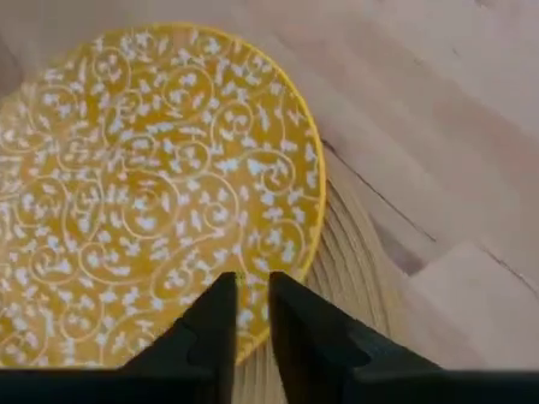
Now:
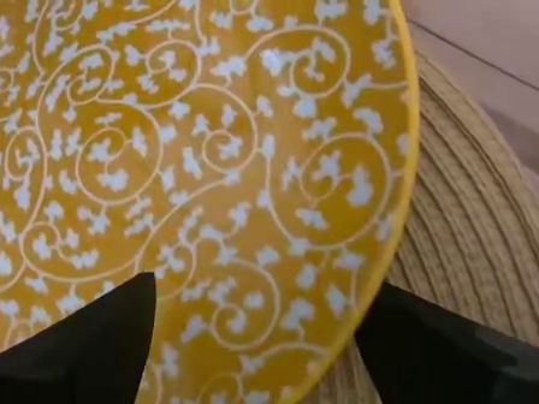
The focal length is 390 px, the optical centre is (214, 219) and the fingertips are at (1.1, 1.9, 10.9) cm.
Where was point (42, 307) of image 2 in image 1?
[89, 297]
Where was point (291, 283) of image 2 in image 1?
[244, 300]
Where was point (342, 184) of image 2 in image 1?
[280, 248]
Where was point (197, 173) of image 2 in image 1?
[199, 227]
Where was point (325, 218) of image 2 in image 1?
[268, 266]
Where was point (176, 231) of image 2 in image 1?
[181, 261]
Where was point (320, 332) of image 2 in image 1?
[255, 328]
